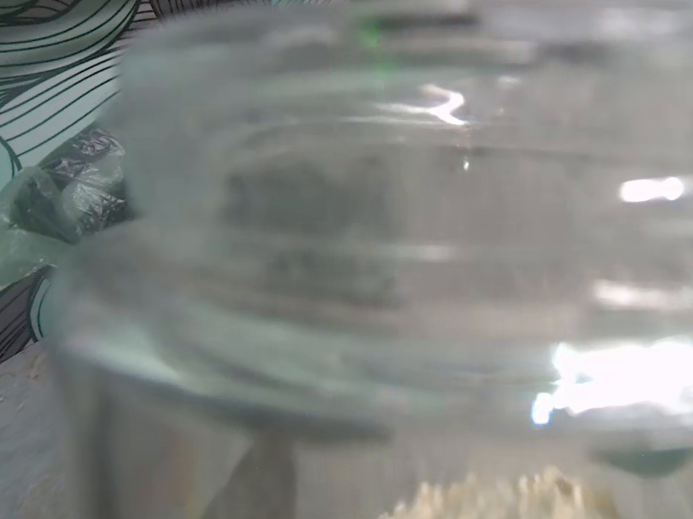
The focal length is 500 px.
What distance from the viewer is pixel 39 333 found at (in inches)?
25.92

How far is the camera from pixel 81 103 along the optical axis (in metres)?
0.58

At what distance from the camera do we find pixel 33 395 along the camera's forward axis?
582mm

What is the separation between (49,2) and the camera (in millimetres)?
528

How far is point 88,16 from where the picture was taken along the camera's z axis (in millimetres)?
550

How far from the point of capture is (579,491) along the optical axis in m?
0.16

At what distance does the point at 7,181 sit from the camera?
0.58 meters

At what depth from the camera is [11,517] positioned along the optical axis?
0.50 metres
